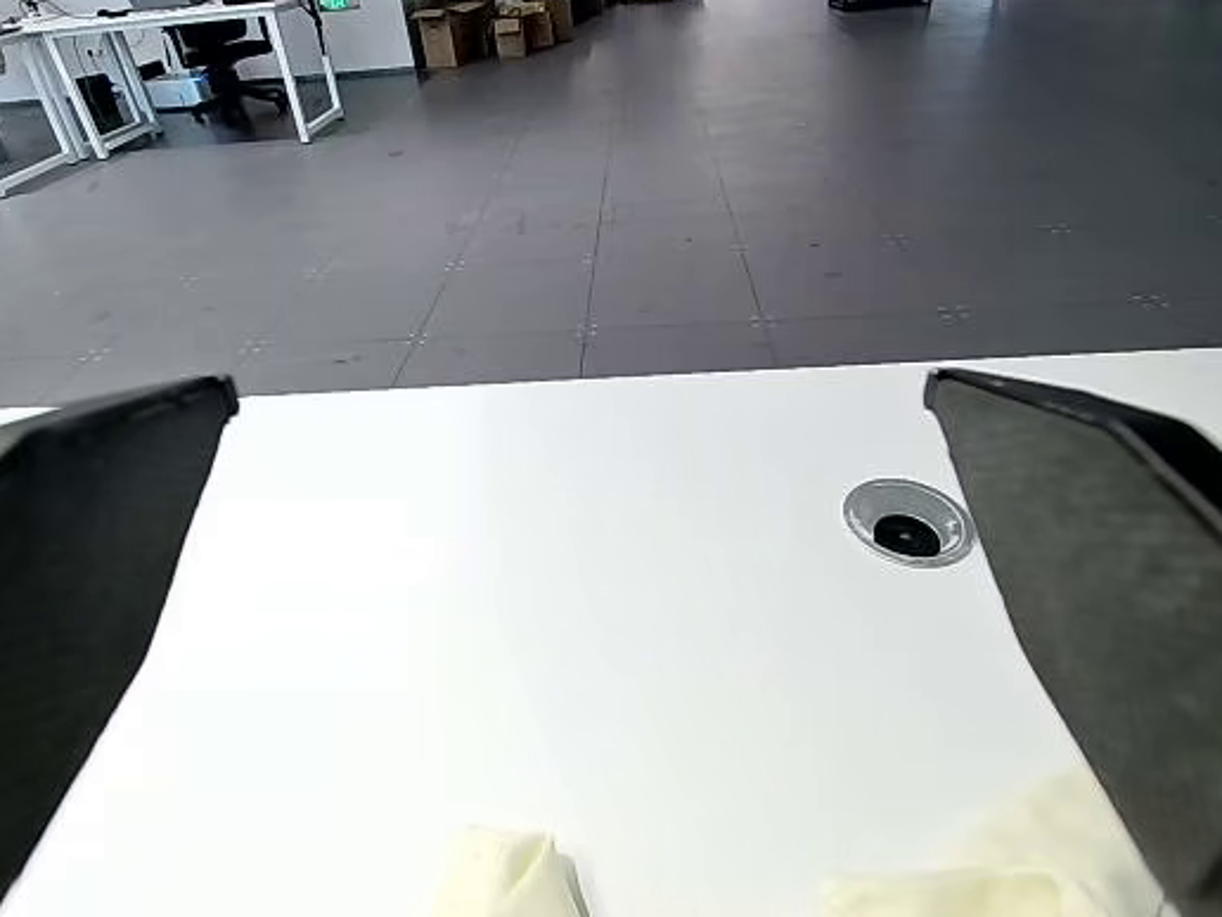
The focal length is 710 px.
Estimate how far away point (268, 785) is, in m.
0.298
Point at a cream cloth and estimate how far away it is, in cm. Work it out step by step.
Pixel: (503, 875)
Edges: (446, 873), (576, 873)
Apparent size = 576 - 446 = 130 px
Physical size: about 4.8 cm
Distance from the camera = focal length * physical size / apparent size = 710 * 4.8 / 130 = 26.2 cm
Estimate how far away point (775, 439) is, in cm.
46.3
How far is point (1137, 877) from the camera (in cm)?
23.8
